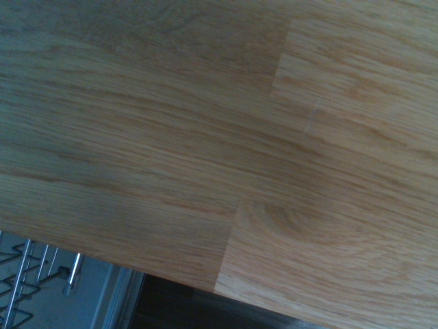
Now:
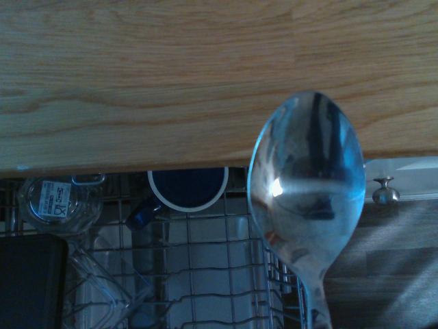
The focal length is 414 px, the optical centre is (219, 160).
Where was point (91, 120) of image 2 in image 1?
out of view
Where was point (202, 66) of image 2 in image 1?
out of view
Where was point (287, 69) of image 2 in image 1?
out of view
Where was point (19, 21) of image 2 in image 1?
out of view
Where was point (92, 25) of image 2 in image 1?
out of view
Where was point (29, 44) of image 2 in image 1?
out of view
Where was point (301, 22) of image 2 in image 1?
out of view
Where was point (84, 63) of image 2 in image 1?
out of view
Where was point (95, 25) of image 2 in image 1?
out of view
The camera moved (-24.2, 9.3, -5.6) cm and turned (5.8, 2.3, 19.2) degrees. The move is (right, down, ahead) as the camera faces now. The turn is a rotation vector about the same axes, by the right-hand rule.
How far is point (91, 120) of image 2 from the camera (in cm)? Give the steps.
Same point in image 1: out of view, so can't triangulate
Estimated depth ≈ 25.6 cm
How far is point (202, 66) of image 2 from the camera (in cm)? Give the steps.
Same point in image 1: out of view, so can't triangulate
Estimated depth ≈ 26.1 cm
